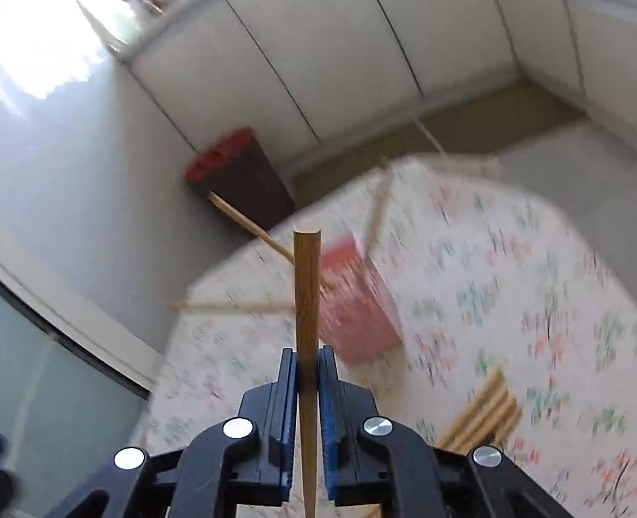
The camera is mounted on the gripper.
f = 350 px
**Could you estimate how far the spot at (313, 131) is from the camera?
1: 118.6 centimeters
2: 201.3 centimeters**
1

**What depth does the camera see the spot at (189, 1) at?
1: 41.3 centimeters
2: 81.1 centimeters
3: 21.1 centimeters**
2

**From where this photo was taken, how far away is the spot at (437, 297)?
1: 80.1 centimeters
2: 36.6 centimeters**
2

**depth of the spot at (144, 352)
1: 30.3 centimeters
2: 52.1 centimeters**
2

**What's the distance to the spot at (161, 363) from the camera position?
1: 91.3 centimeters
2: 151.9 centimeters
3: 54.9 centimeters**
3

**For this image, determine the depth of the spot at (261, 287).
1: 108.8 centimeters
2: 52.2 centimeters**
2

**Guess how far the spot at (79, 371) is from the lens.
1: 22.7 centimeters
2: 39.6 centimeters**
2

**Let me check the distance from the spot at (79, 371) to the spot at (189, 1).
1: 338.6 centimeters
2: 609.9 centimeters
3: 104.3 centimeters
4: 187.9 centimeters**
3

